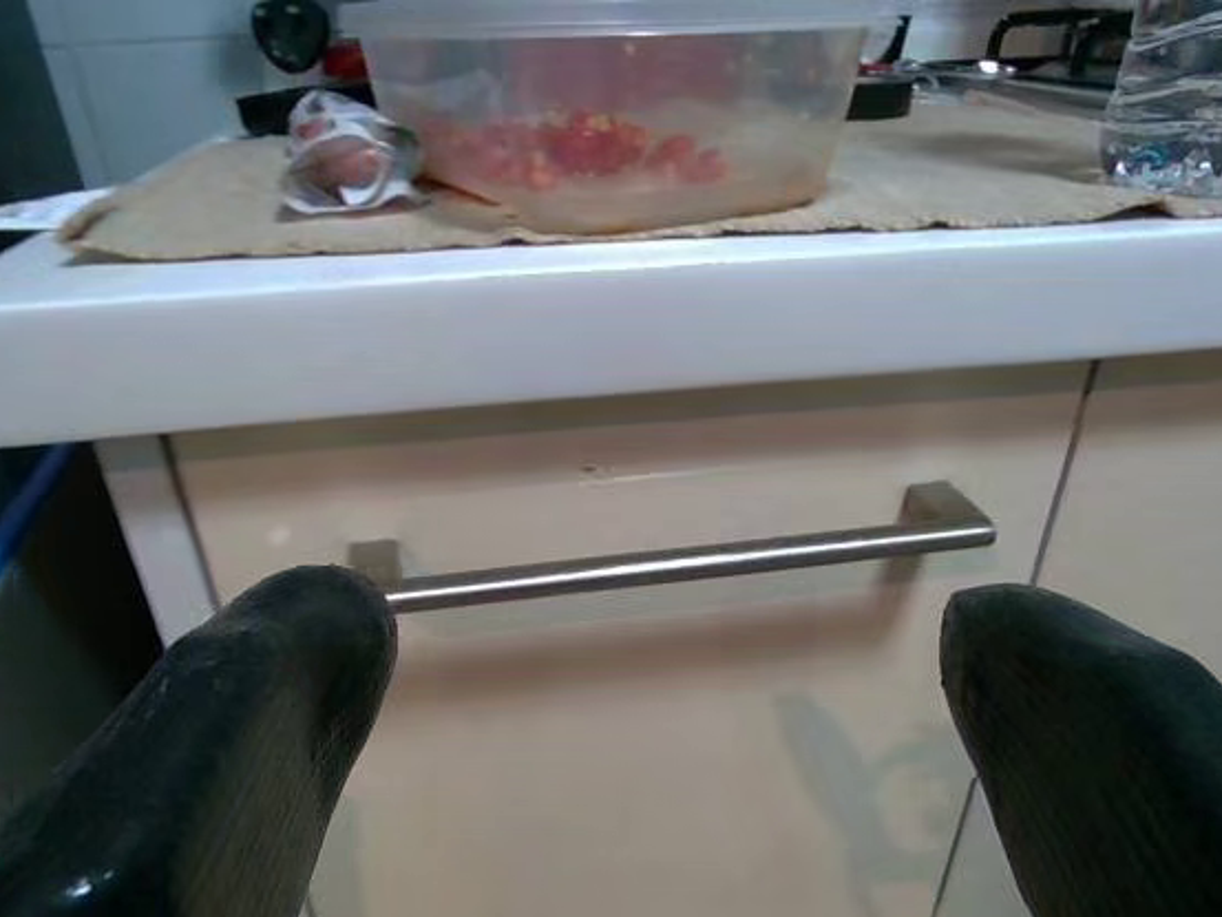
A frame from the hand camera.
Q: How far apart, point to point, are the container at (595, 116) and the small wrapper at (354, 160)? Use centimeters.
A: 8.5 centimetres
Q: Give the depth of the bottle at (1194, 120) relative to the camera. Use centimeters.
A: 26.9 centimetres
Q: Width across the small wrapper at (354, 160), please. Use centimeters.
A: 3.9 centimetres
